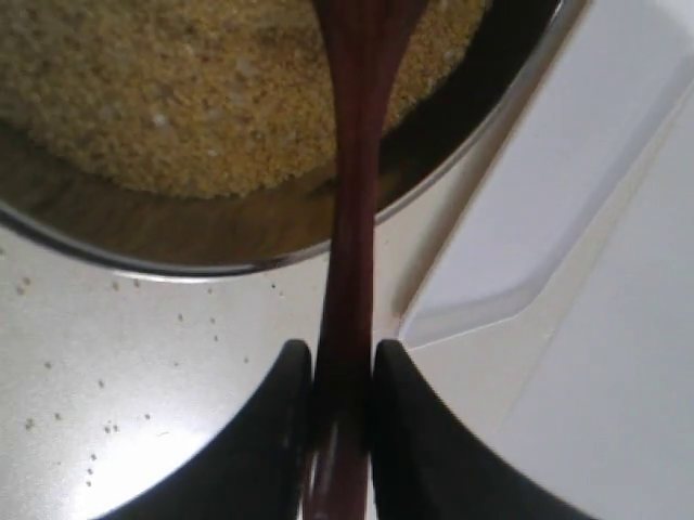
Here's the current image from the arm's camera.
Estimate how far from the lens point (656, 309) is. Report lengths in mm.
515mm
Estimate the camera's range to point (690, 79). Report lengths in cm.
37.8cm
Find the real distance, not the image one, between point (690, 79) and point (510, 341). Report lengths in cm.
27.1cm
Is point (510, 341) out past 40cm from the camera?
yes
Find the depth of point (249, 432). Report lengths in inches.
3.1in
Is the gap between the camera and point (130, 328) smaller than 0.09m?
no
